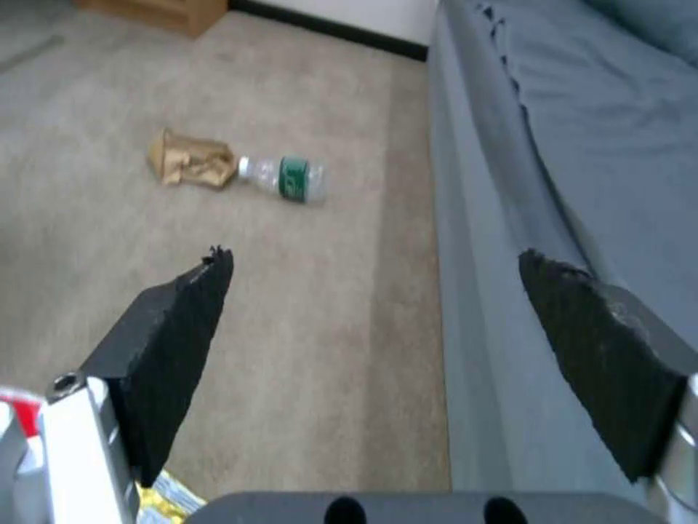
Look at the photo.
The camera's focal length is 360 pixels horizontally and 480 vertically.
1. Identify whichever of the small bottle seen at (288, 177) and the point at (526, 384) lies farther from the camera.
small bottle seen at (288, 177)
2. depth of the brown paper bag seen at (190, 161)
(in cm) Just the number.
72.4
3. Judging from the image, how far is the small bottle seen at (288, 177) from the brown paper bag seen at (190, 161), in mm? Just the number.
204
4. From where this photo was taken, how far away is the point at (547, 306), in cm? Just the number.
11.1
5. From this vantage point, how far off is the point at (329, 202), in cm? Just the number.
77.1
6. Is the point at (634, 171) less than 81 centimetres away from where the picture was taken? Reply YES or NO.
YES
